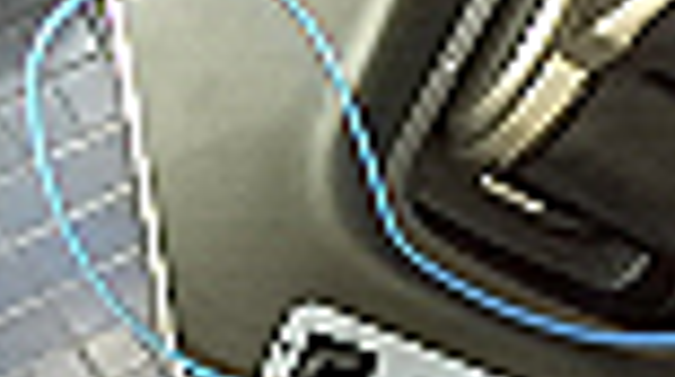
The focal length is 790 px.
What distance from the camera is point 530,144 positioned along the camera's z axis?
0.330m

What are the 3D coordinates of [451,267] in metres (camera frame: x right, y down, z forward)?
(0.056, 0.039, 0.383)

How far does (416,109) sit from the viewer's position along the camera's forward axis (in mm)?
367

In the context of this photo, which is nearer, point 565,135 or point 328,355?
point 565,135

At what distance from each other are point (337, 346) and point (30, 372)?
0.448 metres

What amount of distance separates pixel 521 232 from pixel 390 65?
0.139 meters

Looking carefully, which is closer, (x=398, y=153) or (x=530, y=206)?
(x=398, y=153)

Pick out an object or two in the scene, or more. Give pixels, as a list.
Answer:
- blue cable [311,4]

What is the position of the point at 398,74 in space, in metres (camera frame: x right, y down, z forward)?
(0.030, -0.054, 0.383)

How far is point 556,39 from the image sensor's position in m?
0.316

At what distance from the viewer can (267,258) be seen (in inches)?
15.46

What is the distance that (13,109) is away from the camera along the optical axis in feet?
2.245

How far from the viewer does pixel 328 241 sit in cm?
39.7

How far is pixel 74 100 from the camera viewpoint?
694 millimetres

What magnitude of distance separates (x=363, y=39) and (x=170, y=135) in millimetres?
101

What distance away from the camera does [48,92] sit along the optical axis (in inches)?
27.02

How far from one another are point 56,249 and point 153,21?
40.6cm
